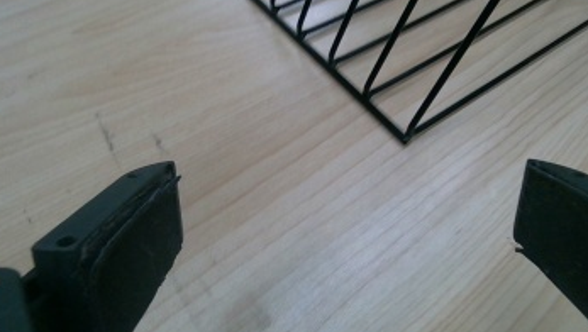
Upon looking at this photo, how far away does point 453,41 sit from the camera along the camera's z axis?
0.218m

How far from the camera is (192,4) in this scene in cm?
25.1

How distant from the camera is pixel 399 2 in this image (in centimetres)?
24.2

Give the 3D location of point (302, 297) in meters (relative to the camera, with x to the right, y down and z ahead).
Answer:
(0.003, 0.051, 0.145)

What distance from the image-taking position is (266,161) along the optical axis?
0.588 ft

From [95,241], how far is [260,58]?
0.569 feet

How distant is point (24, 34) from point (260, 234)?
8.40 inches

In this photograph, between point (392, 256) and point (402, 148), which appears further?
point (402, 148)

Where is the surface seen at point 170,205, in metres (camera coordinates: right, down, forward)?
(-0.028, 0.009, 0.085)

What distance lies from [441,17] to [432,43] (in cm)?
2.7

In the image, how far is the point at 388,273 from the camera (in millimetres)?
147

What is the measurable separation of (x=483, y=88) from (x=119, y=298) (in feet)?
0.641

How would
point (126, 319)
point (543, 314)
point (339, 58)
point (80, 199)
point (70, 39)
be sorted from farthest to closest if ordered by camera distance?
point (70, 39) → point (339, 58) → point (80, 199) → point (543, 314) → point (126, 319)

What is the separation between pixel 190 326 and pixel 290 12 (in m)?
0.194

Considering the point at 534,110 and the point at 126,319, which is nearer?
the point at 126,319

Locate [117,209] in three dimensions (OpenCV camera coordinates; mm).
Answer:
(-33, 8, 70)

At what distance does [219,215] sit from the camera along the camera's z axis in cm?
16.6

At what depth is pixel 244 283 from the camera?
14.9 cm

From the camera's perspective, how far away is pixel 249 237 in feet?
0.523

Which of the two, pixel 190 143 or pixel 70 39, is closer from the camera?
pixel 190 143

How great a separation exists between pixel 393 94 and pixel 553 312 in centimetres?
12.1

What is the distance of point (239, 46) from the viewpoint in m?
0.224

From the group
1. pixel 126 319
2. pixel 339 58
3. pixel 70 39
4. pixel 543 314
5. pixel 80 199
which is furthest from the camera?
pixel 70 39
